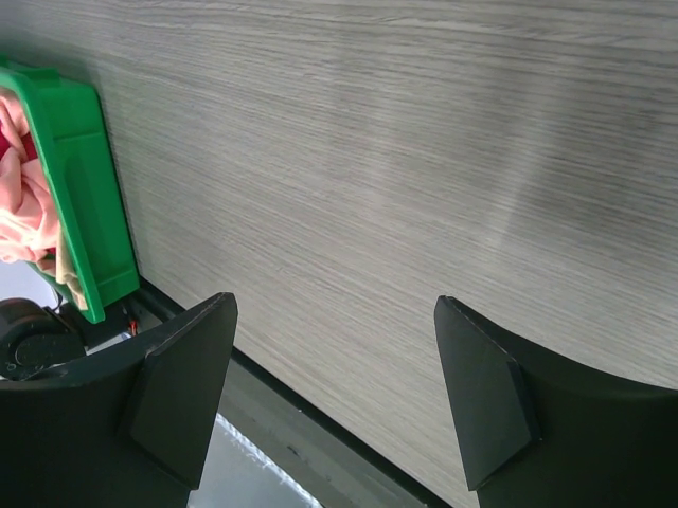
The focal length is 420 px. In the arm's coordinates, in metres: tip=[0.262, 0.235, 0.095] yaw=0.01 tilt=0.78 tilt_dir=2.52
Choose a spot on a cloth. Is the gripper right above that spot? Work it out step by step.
Cloth: at (32, 235)
Going straight down, the gripper lands at: (436, 235)
Gap right in the image ≈ -0.367 m
Gap up in the image ≈ -0.072 m
Image right, in the arm's axes = (cos(yaw), sin(yaw)) = (cos(0.01), sin(0.01)) = (1.000, 0.010)
Image up, in the arm's axes = (-sin(yaw), cos(yaw)) = (-0.010, 1.000)
Move = gap right · image right + gap up · image up = -0.367 · (1.000, 0.010) + (-0.072) · (-0.010, 1.000) = (-0.366, -0.076) m
New position = tip + move = (0.262, 0.235) + (-0.366, -0.076) = (-0.104, 0.159) m
Length of the move = √((-0.366)² + (-0.076)²) = 0.374 m
Lined up (within 0.02 m)? 0.374 ≥ 0.02, so no
